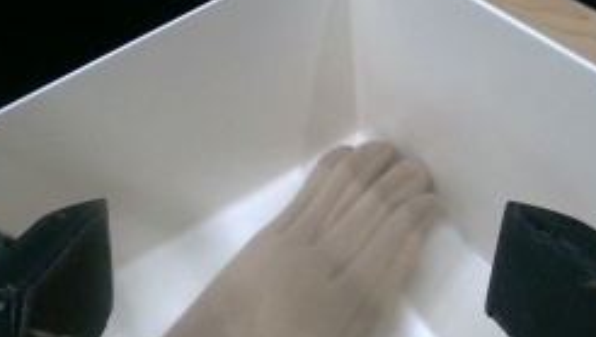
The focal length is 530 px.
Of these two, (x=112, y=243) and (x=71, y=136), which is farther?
(x=112, y=243)

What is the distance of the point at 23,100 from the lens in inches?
9.04

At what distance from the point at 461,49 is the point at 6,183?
21.9cm

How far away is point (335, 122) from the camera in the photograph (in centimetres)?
34.7

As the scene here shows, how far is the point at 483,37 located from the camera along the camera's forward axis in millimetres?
219

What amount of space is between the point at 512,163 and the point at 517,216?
158 mm

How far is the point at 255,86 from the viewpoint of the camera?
295 millimetres

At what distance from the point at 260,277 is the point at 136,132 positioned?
0.099 metres

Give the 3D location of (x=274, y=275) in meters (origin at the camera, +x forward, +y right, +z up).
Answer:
(0.268, -0.012, -0.055)

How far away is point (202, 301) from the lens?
0.890 feet

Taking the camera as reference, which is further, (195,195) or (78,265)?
(195,195)

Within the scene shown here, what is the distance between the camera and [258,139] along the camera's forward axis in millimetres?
322

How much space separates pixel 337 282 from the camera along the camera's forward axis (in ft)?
0.851

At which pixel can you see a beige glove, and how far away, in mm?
[306,272], 265 mm

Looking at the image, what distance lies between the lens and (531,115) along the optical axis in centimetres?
21.4

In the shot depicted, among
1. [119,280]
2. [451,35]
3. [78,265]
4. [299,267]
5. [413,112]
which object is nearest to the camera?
[78,265]

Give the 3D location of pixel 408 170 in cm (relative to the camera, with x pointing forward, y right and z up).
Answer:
(30.3, 6.1, -0.2)

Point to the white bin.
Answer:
(463, 76)

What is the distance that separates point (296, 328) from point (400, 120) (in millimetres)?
131
